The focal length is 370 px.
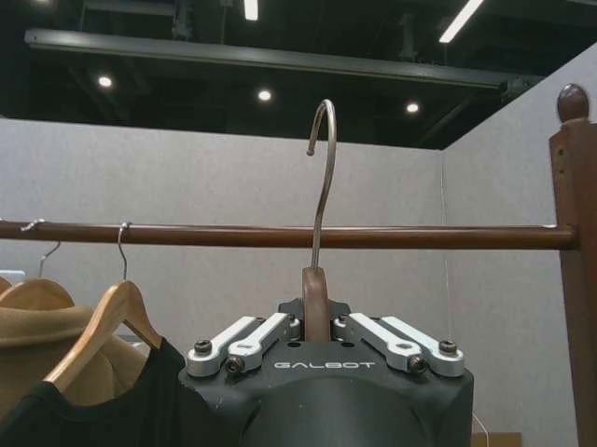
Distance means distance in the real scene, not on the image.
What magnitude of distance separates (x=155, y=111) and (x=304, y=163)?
2.285m

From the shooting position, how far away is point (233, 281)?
1.817 meters

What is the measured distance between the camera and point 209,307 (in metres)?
1.791

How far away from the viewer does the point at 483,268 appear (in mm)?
1689

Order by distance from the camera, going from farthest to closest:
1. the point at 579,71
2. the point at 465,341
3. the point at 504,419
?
the point at 465,341, the point at 504,419, the point at 579,71

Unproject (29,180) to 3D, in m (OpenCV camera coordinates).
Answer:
(-1.033, -0.177, 1.411)

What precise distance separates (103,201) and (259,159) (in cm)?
73.2

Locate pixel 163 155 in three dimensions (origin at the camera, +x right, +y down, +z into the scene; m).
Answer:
(-0.630, -0.341, 1.759)

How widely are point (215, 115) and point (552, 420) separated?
10.845 ft

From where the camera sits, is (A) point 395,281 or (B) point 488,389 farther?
(A) point 395,281

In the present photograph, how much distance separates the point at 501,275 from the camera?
1.581 m

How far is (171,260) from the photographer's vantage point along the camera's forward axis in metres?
1.648

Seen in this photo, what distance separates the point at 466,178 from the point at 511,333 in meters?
0.749

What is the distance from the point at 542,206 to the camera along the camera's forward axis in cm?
137.3

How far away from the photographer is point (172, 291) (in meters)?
1.733

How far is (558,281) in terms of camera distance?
50.82 inches

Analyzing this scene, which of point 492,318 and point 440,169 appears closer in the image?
point 492,318

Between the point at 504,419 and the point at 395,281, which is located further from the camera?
the point at 395,281

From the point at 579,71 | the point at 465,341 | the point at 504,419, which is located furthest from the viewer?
the point at 465,341

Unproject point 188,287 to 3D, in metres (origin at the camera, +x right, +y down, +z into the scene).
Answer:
(-0.506, 0.298, 1.754)

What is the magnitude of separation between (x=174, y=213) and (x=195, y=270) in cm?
28.8

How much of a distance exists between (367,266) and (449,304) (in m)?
0.505

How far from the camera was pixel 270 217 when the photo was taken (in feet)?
5.704
